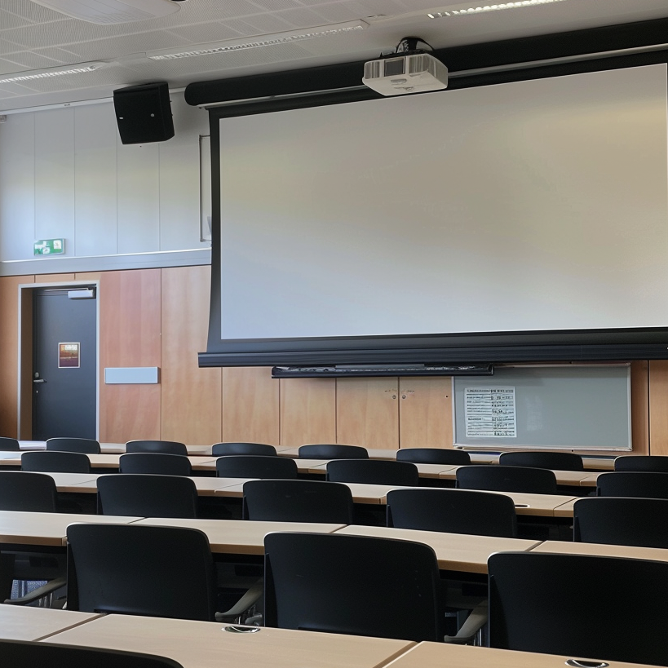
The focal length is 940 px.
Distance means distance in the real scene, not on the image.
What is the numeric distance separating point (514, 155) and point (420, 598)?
6229 mm

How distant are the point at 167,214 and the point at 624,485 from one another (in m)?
6.53

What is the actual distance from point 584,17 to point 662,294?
235 centimetres

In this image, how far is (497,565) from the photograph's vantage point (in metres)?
2.33

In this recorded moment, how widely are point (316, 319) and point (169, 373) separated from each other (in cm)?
197

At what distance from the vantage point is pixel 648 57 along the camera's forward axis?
7710mm

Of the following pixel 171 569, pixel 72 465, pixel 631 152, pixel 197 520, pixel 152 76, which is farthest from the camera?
pixel 152 76

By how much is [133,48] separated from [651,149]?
450cm

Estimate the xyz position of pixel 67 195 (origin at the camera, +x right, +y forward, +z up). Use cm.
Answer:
(-298, 1041, 155)

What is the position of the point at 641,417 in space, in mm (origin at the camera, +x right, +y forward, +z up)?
(2588, 7975, -700)

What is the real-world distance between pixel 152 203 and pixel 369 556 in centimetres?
795

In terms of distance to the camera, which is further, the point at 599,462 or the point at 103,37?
the point at 103,37

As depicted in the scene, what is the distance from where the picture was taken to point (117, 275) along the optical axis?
33.3 ft

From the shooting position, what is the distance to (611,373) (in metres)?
7.99

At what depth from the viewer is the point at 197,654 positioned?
1774mm

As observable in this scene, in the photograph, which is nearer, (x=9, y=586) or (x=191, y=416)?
(x=9, y=586)

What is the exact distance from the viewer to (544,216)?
803 centimetres

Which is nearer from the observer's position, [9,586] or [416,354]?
[9,586]

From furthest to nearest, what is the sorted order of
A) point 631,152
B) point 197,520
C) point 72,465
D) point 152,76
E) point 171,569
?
point 152,76
point 631,152
point 72,465
point 197,520
point 171,569

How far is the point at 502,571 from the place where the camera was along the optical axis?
2.33 metres

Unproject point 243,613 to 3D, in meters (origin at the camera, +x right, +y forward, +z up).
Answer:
(-0.32, 3.28, -0.98)

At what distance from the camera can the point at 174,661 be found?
1351mm

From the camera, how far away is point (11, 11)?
7244mm
